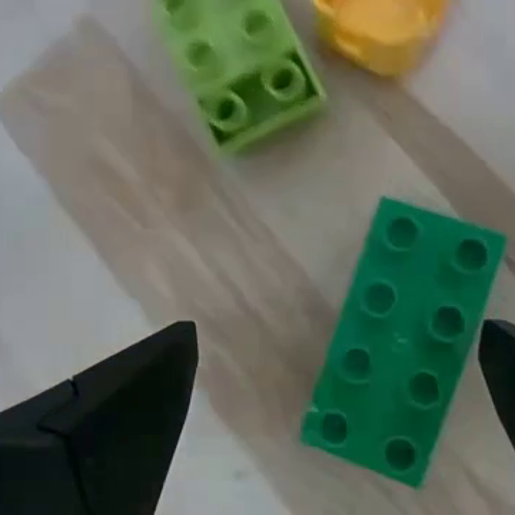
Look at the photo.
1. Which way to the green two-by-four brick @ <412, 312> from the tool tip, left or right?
right
